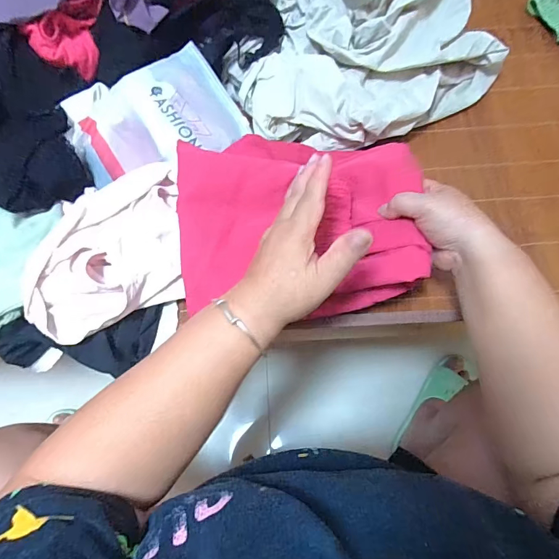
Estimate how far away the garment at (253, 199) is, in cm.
42.2
